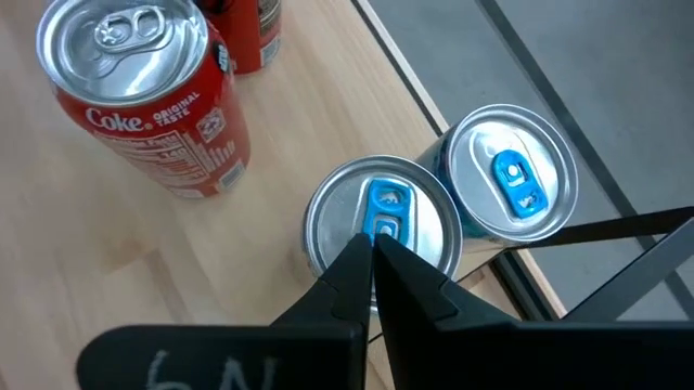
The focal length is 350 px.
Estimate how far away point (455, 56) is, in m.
1.383
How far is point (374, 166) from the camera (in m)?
0.118
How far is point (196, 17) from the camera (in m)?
0.126
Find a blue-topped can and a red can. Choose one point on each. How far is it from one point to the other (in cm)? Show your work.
Blue-topped can: pixel (500, 160), depth ~ 12.5 cm
Red can: pixel (133, 54), depth ~ 11.9 cm
Offset in the image plane ~ 13.2 cm
Depth offset = 12.5 - 11.9 = 0.6 cm
Straight-line distance = sqrt(offset in the image plane**2 + depth offset**2) = sqrt(13.2**2 + 0.6**2) = 13.2 cm
